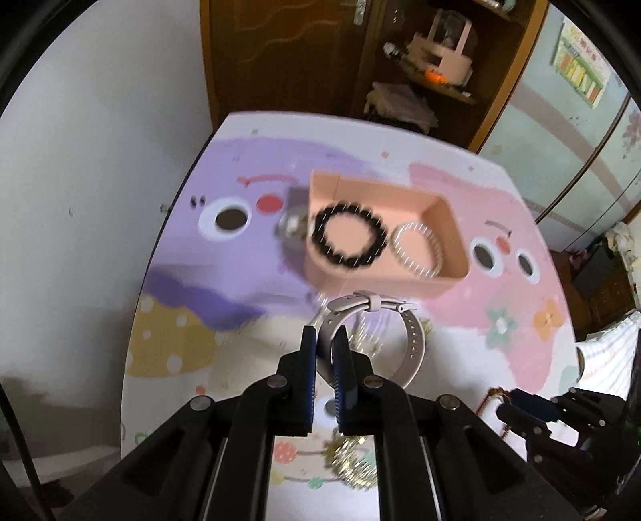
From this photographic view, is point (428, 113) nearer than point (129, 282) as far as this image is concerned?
No

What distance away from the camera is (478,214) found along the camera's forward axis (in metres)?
0.345

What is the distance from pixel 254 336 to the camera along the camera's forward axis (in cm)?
21.8

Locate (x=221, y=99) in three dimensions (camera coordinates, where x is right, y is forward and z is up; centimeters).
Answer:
(-58.5, 113.3, 103.4)

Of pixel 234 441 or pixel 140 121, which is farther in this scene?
pixel 140 121

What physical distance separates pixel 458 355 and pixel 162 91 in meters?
1.237

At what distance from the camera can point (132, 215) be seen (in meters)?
0.711

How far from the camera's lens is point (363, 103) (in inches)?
46.14

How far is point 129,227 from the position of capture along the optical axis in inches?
27.76

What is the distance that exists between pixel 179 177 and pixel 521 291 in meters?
1.363

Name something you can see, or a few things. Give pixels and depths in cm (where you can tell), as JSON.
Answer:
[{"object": "peach box", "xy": [381, 281], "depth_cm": 21.5}, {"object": "wooden cabinet", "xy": [281, 52]}, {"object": "white pearl bracelet", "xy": [403, 257]}, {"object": "pale pink watch", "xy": [417, 341]}, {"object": "black bead bracelet", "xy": [321, 237]}]

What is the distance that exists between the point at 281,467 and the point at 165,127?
1195mm

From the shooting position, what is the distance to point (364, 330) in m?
0.233

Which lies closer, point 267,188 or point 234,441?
point 234,441

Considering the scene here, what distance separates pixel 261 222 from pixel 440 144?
432 mm

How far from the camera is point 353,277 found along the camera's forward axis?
20.9 cm

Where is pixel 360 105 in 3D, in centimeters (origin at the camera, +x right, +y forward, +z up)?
(24.0, 118.5, 97.0)

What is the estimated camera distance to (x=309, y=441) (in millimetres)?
177
